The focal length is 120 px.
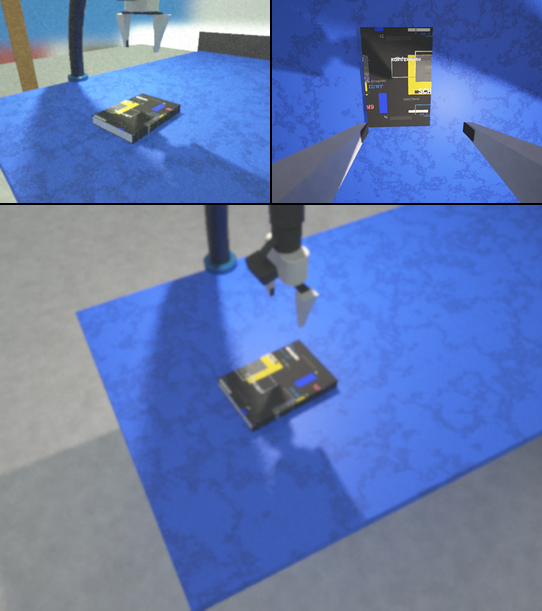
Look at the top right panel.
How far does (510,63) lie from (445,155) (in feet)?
0.93

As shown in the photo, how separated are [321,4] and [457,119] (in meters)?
0.40

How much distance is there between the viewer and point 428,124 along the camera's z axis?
0.968ft

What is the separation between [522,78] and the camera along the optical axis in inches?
11.95

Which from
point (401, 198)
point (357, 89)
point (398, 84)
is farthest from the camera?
point (401, 198)

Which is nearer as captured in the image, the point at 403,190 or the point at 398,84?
the point at 398,84

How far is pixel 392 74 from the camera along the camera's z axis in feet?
0.88

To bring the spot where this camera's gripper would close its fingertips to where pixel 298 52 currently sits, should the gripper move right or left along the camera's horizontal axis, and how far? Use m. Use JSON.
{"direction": "left", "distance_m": 0.249}

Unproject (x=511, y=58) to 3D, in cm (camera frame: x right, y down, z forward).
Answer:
(24.7, -10.1, 29.2)

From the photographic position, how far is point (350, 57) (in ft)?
0.92

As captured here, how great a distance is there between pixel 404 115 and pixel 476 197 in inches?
13.83

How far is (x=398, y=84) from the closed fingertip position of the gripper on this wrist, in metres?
0.16

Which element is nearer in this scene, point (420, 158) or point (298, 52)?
point (298, 52)

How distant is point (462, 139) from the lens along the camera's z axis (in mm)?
335

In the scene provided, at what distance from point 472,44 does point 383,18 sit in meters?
0.21

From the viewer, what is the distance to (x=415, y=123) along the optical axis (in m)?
0.29

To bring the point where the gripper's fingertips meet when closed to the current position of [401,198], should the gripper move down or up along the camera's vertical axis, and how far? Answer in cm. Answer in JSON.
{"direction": "down", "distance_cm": 26.3}

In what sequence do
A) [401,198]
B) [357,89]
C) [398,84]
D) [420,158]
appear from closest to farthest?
[398,84], [357,89], [420,158], [401,198]

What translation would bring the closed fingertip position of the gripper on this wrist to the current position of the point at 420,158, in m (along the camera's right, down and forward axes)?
(0.029, 0.133, 0.220)

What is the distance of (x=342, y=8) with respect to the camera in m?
0.26

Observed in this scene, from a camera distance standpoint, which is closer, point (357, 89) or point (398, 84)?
point (398, 84)

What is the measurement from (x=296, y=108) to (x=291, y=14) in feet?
0.67

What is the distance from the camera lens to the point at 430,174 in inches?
14.05

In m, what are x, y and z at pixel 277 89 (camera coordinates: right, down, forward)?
(-0.304, -0.029, 0.290)

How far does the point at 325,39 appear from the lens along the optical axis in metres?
0.27

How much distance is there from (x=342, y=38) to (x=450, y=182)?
0.47 meters

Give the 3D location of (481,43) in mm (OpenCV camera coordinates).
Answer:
(170, -132, 283)
